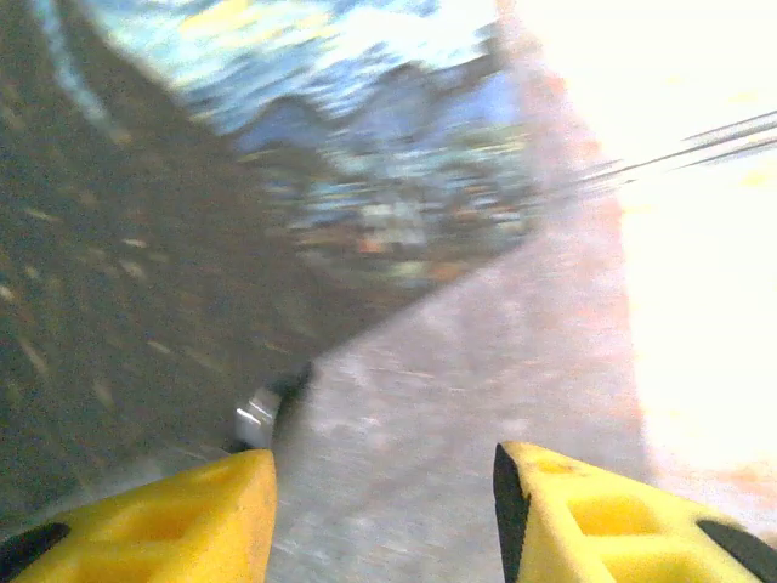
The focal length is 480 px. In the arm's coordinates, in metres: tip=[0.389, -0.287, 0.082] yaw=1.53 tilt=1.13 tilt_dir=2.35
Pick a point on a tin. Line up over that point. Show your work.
Tin: pixel (364, 158)
Where the gripper would land: (206, 459)
Error right in the picture ~ -0.023 m (measured parallel to the ground, though from here the point appears right of the landing spot)
Error up in the picture ~ 0.053 m
Picture right, in the arm's axes = (cos(yaw), sin(yaw)) = (cos(1.53), sin(1.53)) = (0.041, 0.999)
Picture up, in the arm's axes = (-sin(yaw), cos(yaw)) = (-0.999, 0.041)
Move = error right * picture right + error up * picture up = -0.023 * (0.041, 0.999) + 0.053 * (-0.999, 0.041) = (-0.054, -0.021) m
Target = tip + move = (0.389, -0.287) + (-0.054, -0.021) = (0.335, -0.308) m
Distance to move = sqrt((-0.054)**2 + (-0.021)**2) = 0.058 m
Lined up before the move (within 0.02 m)? 0.058 >= 0.02, so no
